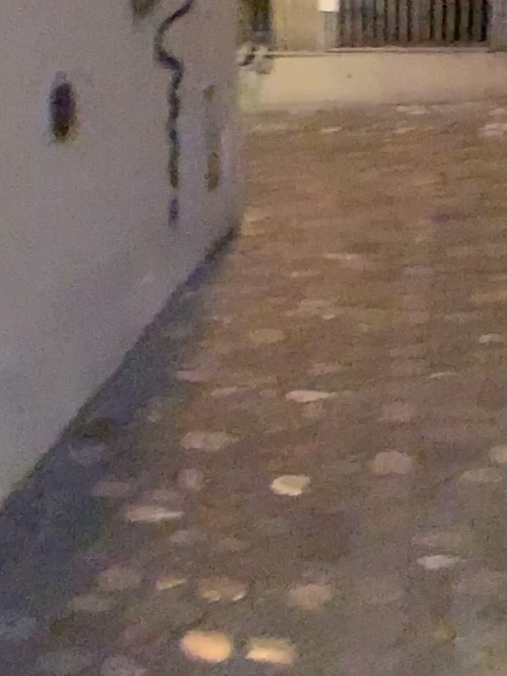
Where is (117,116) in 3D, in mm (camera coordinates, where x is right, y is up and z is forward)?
(-317, 520, 3173)

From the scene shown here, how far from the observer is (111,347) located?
3.19 m

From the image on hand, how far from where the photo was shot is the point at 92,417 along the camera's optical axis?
2.97m

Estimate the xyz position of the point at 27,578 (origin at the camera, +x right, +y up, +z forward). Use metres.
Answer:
(-0.40, -0.42, 2.39)

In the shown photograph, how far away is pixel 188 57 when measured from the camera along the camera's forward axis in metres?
3.64

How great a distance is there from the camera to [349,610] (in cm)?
230

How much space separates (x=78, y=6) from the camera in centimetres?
288

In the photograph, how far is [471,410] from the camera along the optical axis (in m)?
2.96

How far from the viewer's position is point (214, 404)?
3032mm

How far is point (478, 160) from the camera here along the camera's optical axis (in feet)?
15.9

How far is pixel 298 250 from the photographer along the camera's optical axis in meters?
3.99
